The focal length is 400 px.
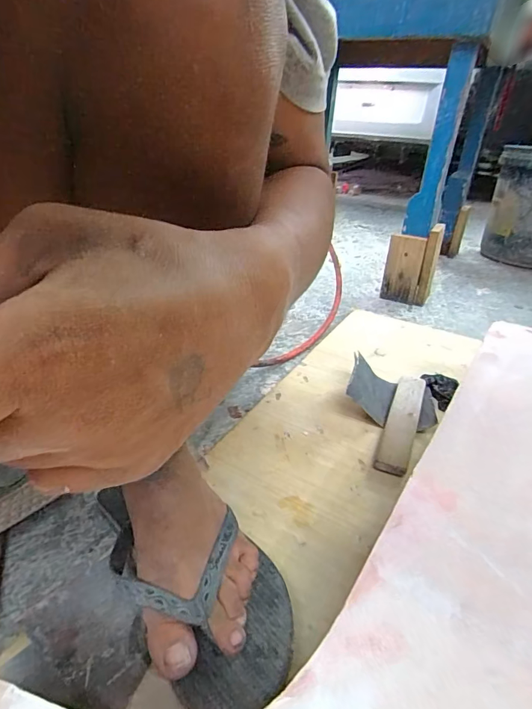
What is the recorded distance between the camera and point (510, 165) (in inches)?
48.88

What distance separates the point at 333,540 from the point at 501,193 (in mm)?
1285

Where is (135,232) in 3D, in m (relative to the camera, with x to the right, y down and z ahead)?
(-0.044, -0.042, 0.137)

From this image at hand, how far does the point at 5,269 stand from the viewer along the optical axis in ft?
0.44

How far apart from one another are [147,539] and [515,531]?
0.913ft

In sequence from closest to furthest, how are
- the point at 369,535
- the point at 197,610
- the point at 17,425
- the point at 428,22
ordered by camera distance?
the point at 17,425
the point at 197,610
the point at 369,535
the point at 428,22

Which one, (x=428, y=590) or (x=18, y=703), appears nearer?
(x=18, y=703)

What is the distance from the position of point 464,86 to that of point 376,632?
0.95 m

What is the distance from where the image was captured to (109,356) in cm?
11.0

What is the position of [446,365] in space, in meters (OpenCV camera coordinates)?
(0.304, 0.019, 0.678)

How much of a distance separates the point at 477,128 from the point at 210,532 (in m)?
1.36

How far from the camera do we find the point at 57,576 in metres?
0.40

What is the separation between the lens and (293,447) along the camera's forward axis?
51.8 cm

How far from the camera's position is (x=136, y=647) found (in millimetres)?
323

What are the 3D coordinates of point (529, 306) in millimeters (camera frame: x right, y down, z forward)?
(649, -119, 993)

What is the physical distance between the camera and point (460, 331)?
0.83 metres

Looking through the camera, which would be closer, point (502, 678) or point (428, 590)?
point (502, 678)

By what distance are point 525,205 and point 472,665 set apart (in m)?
1.30

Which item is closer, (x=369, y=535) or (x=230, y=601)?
(x=230, y=601)

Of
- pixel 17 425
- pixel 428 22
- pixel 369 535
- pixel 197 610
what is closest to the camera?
pixel 17 425

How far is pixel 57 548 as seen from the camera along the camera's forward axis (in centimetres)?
42.4

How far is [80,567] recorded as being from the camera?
404mm

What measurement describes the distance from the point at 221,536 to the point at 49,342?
30.8cm
